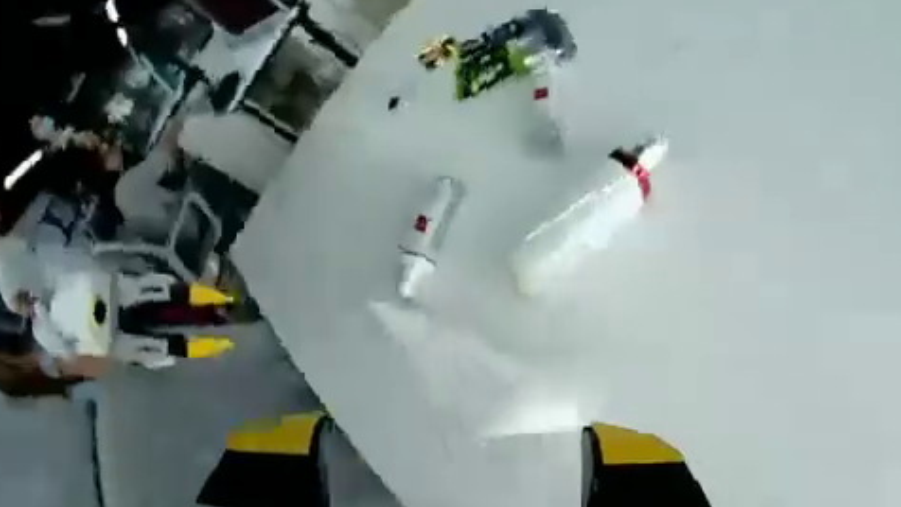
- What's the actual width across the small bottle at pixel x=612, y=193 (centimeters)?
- It's about 4.0 centimeters across.
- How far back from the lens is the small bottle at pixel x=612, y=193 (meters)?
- The camera is 0.274 meters from the small bottle at pixel x=612, y=193.
